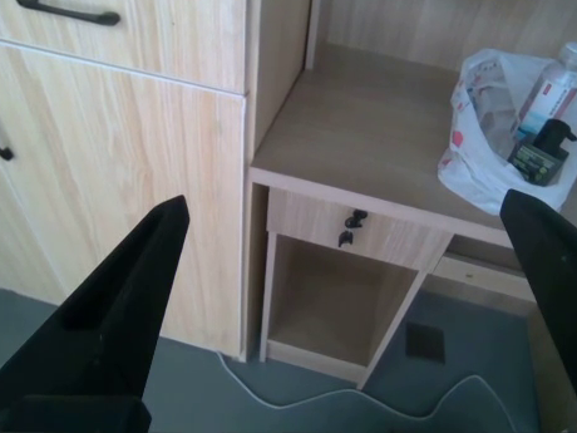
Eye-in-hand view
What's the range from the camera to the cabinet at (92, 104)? 536 mm
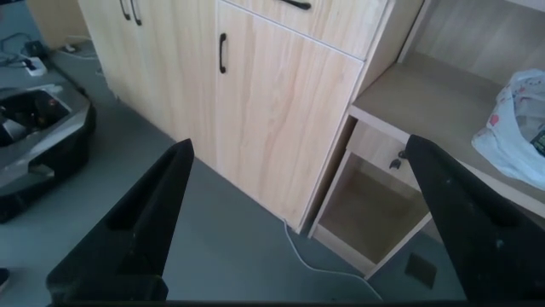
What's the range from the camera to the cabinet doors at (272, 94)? 731 mm
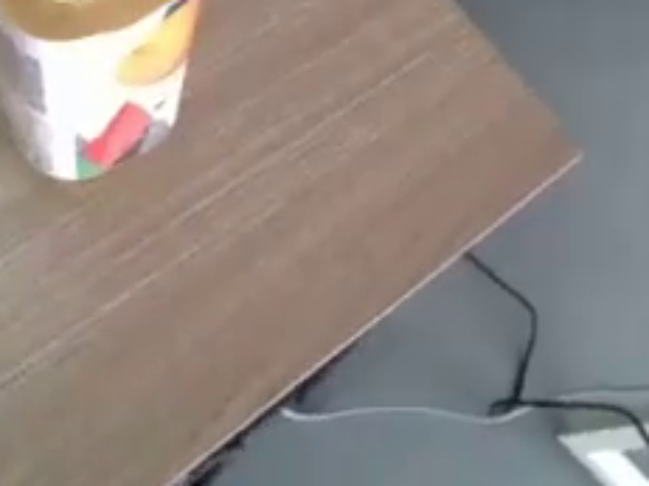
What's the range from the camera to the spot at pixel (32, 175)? 356 mm
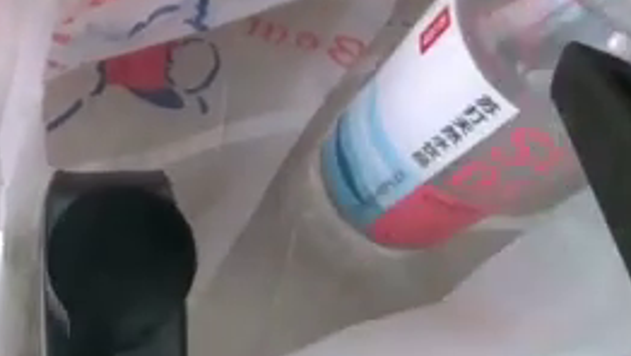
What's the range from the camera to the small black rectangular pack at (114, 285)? 156 mm
